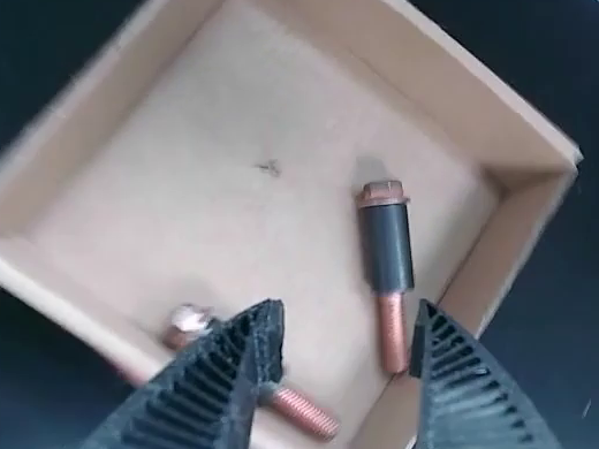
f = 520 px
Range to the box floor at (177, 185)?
Roughly 21.2 cm
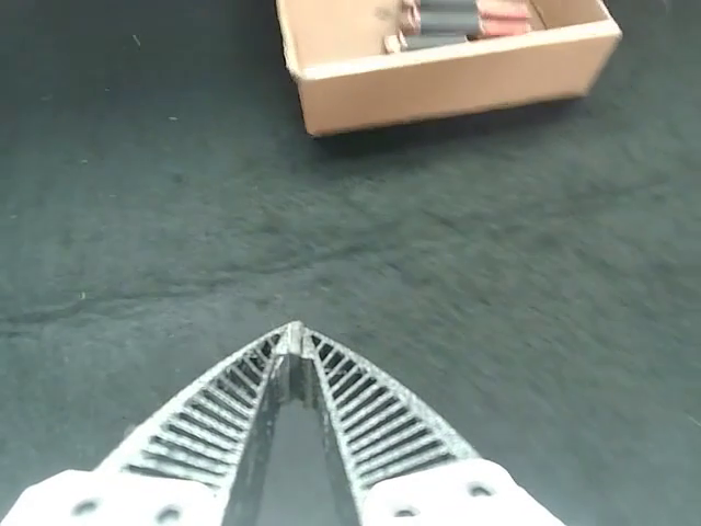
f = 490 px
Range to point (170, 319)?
Roughly 20.2 cm
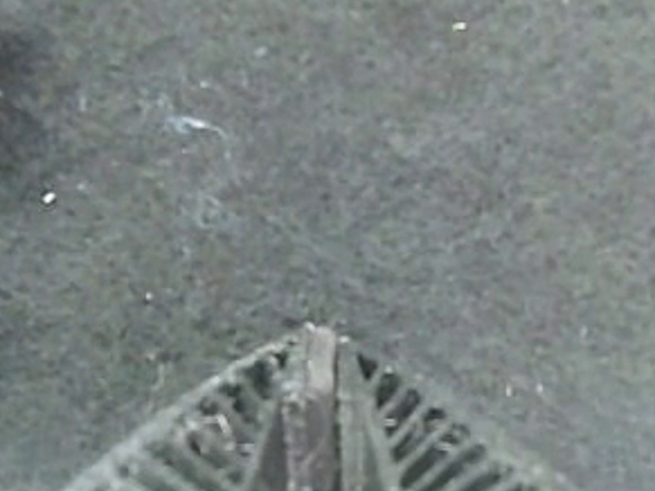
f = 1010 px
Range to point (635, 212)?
Roughly 11.6 cm
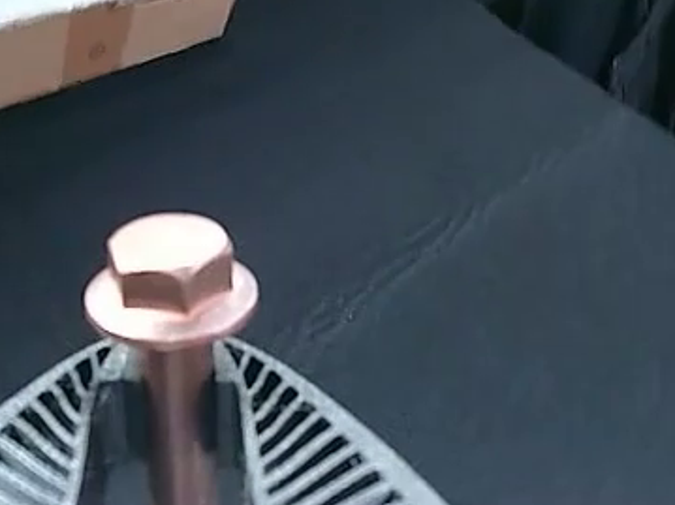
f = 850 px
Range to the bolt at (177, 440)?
Roughly 12.1 cm
